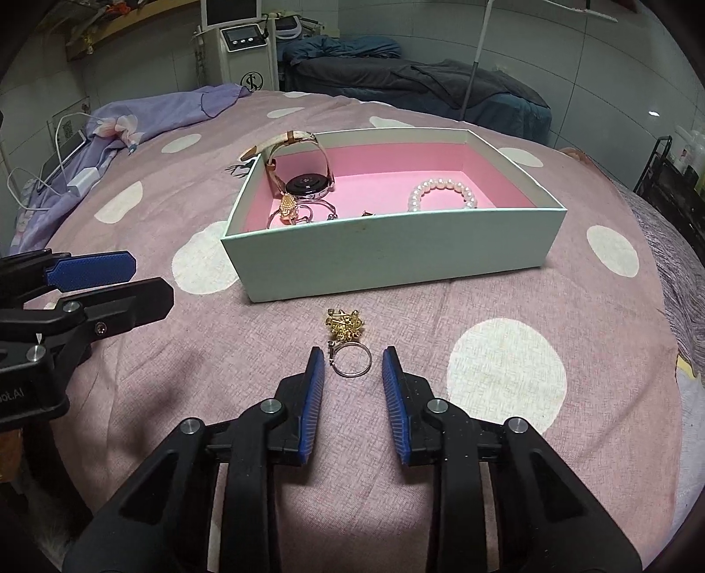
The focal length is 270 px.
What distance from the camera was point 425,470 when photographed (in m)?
0.088

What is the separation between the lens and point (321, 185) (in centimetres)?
22.7

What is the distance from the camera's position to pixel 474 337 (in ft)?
0.424

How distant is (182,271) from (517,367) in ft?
0.711

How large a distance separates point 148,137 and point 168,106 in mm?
103

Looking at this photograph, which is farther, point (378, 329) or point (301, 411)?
point (378, 329)

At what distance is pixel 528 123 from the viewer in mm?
671

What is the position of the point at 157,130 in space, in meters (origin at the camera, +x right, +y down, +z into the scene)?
(-0.388, -0.309, 0.374)

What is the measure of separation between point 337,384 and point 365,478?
45 millimetres

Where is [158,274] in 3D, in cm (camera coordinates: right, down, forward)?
(-14.1, -0.7, 16.3)

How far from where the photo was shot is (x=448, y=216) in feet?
0.401

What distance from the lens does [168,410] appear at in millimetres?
105

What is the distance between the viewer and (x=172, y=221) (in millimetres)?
203

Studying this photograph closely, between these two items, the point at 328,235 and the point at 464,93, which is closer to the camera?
the point at 328,235

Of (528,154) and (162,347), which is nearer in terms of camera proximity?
(162,347)

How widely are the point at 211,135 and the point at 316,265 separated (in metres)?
0.375

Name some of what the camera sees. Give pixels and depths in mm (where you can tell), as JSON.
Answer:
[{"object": "silver ring", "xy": [351, 361]}, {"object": "watch", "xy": [306, 185], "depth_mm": 224}, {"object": "pale green box", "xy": [388, 255], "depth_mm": 137}, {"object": "gold flower earring", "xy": [345, 325], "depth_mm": 135}]

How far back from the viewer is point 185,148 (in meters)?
0.323
